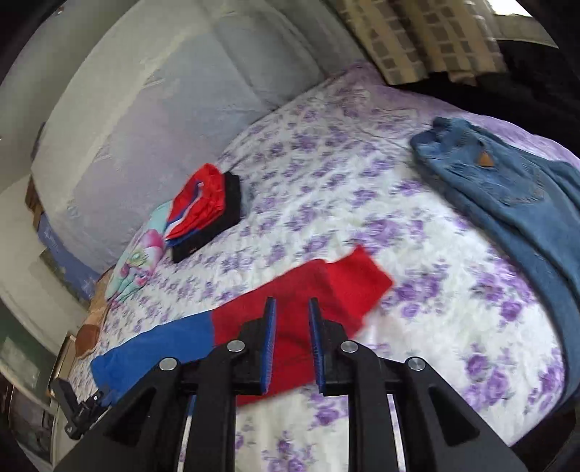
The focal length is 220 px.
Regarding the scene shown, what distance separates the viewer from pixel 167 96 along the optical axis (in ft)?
2.148

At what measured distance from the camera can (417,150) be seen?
0.827 feet

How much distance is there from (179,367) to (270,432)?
5.86 inches

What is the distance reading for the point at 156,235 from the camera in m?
0.755

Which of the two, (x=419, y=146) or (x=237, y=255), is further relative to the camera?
(x=237, y=255)

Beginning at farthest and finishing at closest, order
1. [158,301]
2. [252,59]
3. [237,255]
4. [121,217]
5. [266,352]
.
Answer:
[121,217] > [252,59] > [158,301] > [237,255] > [266,352]

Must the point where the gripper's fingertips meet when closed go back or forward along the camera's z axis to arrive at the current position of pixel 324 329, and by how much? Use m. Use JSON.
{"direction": "back", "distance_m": 0.040}

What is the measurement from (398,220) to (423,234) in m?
0.043

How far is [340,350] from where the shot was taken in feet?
0.239

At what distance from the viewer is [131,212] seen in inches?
36.68

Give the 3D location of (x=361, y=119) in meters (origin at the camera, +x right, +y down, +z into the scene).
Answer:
(0.197, -0.360, 0.535)

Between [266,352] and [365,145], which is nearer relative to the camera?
[266,352]

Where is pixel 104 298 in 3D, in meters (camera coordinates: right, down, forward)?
(-0.894, 0.243, 0.772)

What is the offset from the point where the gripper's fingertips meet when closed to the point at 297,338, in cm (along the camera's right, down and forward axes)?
(0.4, 4.2, 5.1)

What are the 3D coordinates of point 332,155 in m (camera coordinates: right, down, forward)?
(0.101, -0.224, 0.507)

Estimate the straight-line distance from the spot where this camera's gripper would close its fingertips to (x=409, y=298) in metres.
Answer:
0.104

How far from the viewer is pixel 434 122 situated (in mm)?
265

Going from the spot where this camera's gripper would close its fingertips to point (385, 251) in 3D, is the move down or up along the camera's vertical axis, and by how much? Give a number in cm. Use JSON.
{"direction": "up", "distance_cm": 3.2}

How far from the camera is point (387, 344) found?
0.150 m

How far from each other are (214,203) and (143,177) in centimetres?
62.6

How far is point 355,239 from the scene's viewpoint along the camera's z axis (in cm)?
25.9

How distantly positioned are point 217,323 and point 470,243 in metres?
0.308

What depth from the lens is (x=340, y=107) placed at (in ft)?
1.941

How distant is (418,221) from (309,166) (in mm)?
392

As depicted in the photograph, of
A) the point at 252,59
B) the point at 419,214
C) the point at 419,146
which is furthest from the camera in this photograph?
the point at 252,59

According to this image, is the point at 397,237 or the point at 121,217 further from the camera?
the point at 121,217

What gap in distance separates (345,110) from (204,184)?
0.473m
